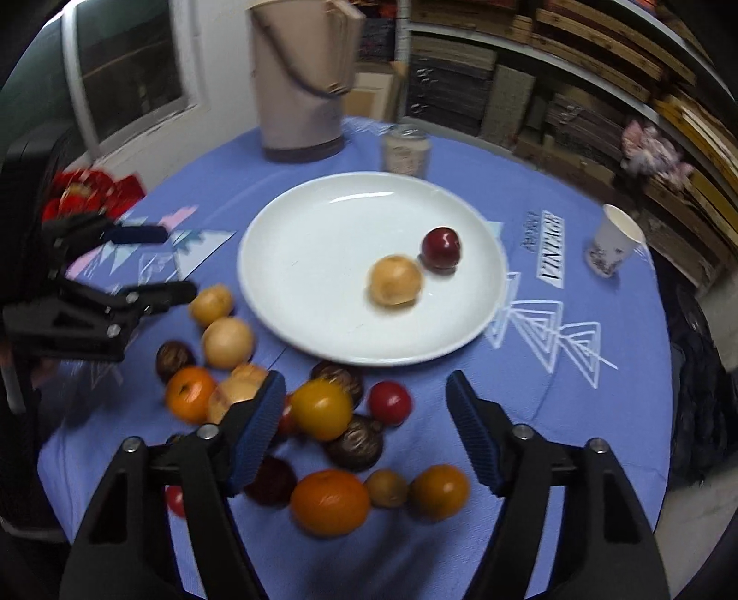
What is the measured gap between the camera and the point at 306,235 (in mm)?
300

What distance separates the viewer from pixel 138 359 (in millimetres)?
213

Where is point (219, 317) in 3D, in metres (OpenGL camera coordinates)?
(-0.125, -0.012, -0.221)

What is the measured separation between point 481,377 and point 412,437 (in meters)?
0.077

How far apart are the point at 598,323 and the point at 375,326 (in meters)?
0.263

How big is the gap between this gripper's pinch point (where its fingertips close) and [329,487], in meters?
0.069

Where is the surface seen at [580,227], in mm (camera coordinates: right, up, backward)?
(355, 125, -354)

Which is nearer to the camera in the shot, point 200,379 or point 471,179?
point 200,379

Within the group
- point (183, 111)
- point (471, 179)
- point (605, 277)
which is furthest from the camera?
point (183, 111)

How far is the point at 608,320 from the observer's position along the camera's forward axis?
0.248 meters

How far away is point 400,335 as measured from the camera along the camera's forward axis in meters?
0.230

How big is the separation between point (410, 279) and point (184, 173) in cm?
48.8

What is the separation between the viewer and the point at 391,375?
8.58 inches

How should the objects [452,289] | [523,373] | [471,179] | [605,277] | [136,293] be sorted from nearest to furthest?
[136,293] → [523,373] → [452,289] → [605,277] → [471,179]

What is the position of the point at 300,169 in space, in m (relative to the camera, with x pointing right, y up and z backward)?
(-0.105, 0.220, -0.420)

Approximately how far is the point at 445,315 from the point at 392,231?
0.118 metres

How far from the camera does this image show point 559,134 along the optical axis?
2.659 ft

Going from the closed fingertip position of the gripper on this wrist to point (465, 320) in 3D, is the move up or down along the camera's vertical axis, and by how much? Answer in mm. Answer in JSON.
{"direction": "up", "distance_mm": 22}

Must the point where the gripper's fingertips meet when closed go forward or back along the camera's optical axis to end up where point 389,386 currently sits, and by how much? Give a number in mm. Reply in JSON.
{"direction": "forward", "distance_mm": 58}

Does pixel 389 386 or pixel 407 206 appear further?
pixel 407 206

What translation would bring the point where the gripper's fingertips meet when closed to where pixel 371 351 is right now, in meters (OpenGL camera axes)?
(0.004, 0.000, -0.083)

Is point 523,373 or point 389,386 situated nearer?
point 389,386

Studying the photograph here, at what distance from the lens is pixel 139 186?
26.39 inches

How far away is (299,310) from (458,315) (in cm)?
14.0

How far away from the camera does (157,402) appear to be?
19.0cm

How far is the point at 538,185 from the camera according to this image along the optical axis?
41.8 centimetres

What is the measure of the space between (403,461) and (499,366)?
0.378 feet
